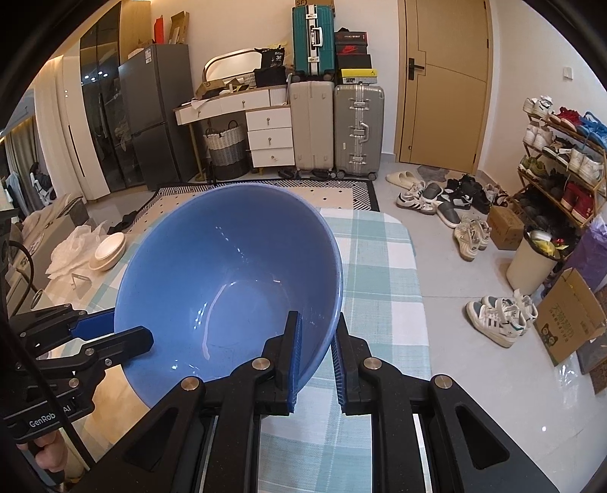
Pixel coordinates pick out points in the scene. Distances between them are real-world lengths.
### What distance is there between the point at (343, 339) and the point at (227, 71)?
Roughly 103.5 inches

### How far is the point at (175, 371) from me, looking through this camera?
Roughly 5.4 inches

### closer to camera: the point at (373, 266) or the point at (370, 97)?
The point at (373, 266)

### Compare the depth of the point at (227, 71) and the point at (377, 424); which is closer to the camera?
The point at (377, 424)

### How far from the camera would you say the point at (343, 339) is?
Roughly 3.6 inches

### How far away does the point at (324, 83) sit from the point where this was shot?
Roughly 55.7 inches

